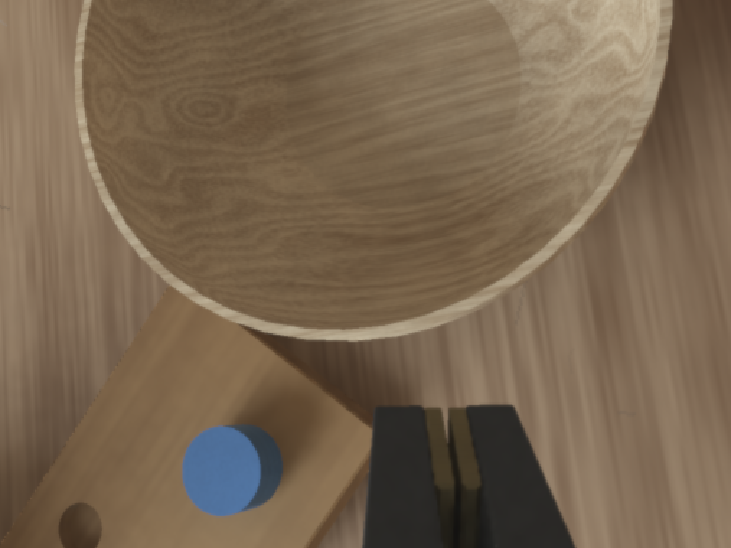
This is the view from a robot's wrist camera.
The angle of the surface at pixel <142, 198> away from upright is 14 degrees.
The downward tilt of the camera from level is 70 degrees.
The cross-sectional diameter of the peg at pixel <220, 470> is 0.017 m.
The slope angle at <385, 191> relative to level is 0 degrees.
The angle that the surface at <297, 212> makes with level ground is 31 degrees.
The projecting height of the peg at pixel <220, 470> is 0.011 m.
